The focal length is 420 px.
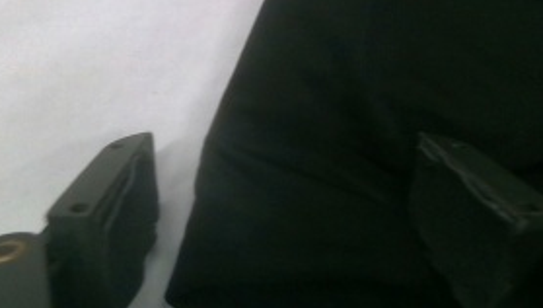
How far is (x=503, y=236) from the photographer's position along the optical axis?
7.2 centimetres

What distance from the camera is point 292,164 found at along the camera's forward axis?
0.096m

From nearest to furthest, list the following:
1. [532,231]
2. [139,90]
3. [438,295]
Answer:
[532,231]
[438,295]
[139,90]

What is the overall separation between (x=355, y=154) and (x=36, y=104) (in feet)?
0.272

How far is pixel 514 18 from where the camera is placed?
4.62 inches

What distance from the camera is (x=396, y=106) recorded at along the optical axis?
101mm

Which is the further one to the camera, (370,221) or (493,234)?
(370,221)

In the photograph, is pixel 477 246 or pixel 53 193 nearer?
pixel 477 246

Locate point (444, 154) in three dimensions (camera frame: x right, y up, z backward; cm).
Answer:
(3.6, 0.0, -9.0)

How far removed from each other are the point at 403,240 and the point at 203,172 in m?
0.046

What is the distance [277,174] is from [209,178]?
15 millimetres

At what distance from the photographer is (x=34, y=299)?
5.4 cm

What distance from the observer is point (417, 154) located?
3.79 inches

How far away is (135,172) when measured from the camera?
0.257 feet

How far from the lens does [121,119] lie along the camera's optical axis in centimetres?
10.9

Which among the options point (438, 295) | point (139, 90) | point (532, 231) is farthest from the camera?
point (139, 90)

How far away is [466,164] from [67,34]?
0.344 ft

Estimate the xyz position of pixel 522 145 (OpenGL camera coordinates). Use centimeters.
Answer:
(5.8, 0.2, -10.2)

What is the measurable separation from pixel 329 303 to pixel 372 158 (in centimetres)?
3.3

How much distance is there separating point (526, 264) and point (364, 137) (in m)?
0.041

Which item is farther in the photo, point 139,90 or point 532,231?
point 139,90

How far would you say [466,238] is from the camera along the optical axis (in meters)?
0.081

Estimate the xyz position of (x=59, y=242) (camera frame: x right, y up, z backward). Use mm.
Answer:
(-33, -14, -64)
